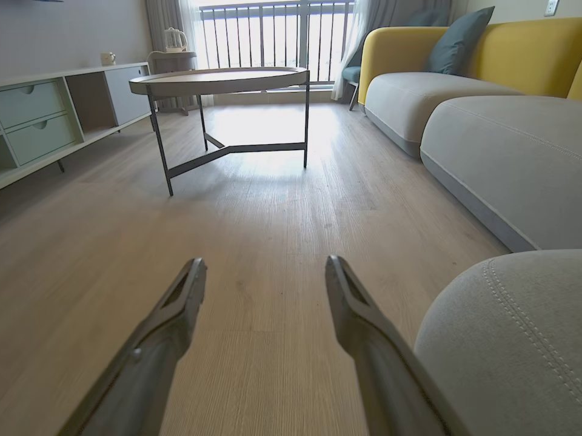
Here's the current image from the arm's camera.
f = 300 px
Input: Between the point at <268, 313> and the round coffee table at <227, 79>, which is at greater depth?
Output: The round coffee table at <227, 79>.
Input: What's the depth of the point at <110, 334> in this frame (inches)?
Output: 25.6 in from the camera.
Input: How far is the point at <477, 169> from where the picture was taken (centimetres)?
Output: I'd say 99.5 cm.
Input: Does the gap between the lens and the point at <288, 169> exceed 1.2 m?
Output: Yep
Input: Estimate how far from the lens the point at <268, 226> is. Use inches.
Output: It's 41.5 in away.
